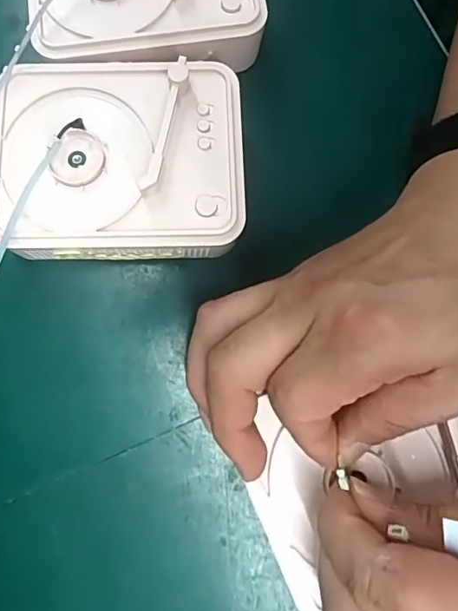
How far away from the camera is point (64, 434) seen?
269 millimetres

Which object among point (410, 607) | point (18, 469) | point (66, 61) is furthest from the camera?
point (18, 469)

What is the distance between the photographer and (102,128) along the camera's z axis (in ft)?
0.762

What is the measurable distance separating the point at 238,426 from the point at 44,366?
0.117m

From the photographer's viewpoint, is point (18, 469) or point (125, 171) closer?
point (125, 171)

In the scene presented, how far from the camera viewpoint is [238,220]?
0.779 ft

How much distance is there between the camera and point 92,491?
269mm

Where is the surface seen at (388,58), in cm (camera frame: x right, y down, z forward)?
(9.5, -14.9, 28.7)

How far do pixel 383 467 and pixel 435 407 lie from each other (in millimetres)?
52

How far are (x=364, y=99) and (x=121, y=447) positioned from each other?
9.27 inches

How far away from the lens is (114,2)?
0.234 metres

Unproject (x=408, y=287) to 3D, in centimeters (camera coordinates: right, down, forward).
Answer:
(6.1, -0.8, 18.3)

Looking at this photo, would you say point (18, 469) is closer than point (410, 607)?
No

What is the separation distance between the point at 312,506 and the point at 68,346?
139 mm

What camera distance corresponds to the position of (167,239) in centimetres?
23.4

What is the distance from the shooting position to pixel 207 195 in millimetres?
236

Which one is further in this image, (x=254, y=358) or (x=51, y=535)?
(x=51, y=535)

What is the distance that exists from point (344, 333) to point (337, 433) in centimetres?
5.0

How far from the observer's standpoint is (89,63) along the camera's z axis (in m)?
0.232

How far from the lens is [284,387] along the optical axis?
0.198 m

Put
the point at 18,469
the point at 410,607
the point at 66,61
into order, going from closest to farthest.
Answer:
the point at 410,607, the point at 66,61, the point at 18,469

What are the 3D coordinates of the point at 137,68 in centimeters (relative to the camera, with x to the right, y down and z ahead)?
(-4.7, -12.1, 23.4)

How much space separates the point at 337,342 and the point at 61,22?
0.207 m
